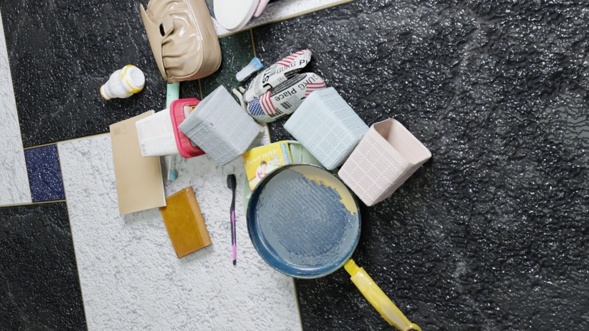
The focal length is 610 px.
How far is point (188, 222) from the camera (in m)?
1.270
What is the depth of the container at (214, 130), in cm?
112.3
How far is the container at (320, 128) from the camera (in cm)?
102.8
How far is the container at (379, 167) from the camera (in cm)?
97.8
